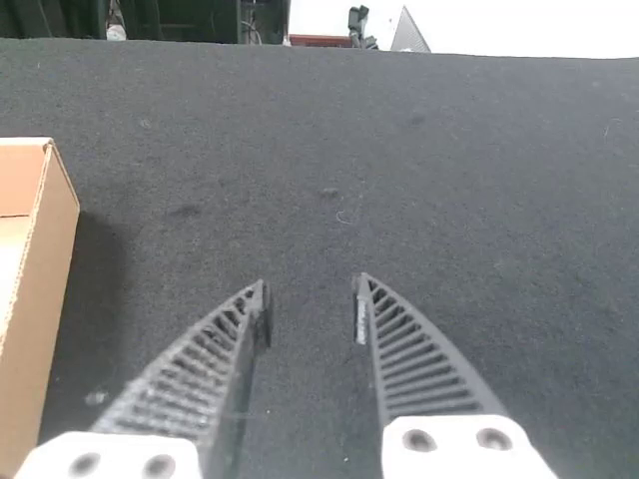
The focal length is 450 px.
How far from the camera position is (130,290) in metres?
0.226

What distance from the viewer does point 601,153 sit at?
32.5 cm

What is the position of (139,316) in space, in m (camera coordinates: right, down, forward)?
(-0.084, 0.040, 0.218)

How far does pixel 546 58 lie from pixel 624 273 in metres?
0.231

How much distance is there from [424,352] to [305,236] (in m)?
0.160

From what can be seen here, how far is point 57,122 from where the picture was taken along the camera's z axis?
30.1 cm

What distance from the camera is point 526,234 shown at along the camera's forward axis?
271mm

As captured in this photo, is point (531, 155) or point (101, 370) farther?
point (531, 155)

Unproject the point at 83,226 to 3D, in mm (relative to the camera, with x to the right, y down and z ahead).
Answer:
(-126, -4, 248)

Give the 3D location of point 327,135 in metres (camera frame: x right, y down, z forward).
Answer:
(0.010, -0.068, 0.315)

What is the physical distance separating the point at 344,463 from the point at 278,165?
178mm

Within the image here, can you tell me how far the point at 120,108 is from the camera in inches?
12.38

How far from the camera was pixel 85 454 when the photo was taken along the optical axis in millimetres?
78

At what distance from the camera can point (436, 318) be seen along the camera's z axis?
0.231 metres

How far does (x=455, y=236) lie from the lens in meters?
0.267

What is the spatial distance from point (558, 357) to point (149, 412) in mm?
203

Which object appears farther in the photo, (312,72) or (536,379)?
(312,72)

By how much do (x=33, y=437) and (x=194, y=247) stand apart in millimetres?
109

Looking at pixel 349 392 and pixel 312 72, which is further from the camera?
pixel 312 72

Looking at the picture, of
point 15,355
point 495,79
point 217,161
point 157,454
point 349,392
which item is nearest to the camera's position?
point 157,454

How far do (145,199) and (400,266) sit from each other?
0.498 feet

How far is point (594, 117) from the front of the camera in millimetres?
352

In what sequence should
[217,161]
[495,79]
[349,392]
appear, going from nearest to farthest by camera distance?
1. [349,392]
2. [217,161]
3. [495,79]
